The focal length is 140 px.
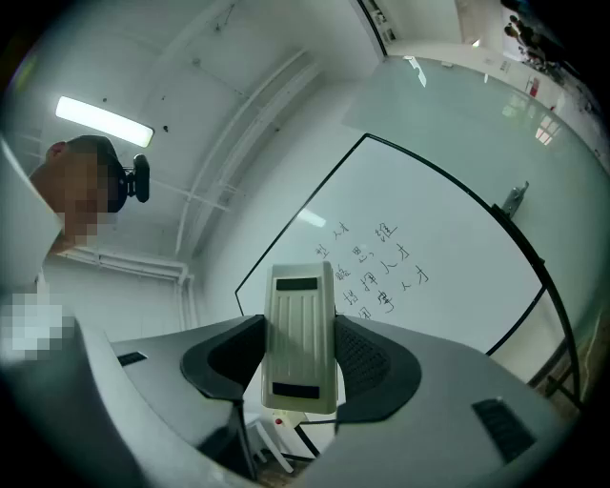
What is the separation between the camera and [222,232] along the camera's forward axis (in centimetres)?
203.8

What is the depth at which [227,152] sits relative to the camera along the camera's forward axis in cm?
165.4

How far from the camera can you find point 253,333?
0.08 metres

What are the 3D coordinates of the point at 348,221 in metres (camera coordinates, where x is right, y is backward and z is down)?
(0.172, -0.530, -0.090)

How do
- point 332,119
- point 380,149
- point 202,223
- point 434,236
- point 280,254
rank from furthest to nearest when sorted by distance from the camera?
1. point 202,223
2. point 332,119
3. point 280,254
4. point 380,149
5. point 434,236

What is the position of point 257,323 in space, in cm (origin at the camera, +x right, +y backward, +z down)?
(-3.0, -8.7, 5.2)

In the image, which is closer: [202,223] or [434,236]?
[434,236]

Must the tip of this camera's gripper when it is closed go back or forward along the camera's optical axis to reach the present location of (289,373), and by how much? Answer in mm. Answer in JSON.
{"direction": "back", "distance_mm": 30}

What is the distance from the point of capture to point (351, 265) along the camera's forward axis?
0.49m

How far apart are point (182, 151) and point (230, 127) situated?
712 mm

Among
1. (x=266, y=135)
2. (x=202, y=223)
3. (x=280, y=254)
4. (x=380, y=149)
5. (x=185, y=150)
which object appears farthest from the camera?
(x=202, y=223)

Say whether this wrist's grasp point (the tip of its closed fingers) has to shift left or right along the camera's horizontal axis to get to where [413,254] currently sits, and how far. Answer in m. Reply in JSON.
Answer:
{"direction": "right", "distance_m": 0.345}

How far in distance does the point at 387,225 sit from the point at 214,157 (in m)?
2.21

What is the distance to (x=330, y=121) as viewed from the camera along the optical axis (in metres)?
1.18

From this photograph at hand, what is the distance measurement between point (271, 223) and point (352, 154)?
0.98 metres

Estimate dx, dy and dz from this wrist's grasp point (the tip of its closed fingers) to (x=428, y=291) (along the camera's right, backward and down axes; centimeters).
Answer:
(37.4, -22.6, 8.2)

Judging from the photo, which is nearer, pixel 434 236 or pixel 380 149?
pixel 434 236

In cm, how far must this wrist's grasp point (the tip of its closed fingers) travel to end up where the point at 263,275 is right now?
70.5

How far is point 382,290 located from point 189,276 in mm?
2516

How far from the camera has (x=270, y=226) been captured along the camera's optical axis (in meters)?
1.36

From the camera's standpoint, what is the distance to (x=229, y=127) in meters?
1.37

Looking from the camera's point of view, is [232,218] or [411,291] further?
[232,218]

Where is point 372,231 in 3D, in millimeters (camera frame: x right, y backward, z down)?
(240, -471, -49)

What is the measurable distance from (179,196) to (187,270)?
1.09 meters

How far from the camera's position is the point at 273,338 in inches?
3.51

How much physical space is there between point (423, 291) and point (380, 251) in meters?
0.18

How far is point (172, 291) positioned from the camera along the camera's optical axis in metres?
1.65
